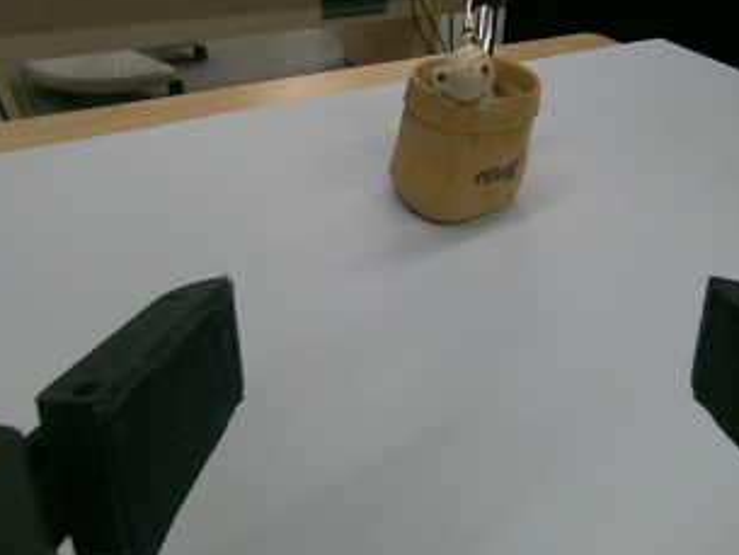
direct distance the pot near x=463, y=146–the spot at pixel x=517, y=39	57.8 inches
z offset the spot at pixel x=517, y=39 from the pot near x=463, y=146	49.5 inches
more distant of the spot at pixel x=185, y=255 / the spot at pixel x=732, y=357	The spot at pixel x=185, y=255
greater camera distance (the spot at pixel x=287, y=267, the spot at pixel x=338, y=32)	The spot at pixel x=338, y=32
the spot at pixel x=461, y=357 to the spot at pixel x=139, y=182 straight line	9.2 inches
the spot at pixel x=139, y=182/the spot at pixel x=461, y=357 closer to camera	The spot at pixel x=461, y=357
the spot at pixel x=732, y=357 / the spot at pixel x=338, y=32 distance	101.4 inches
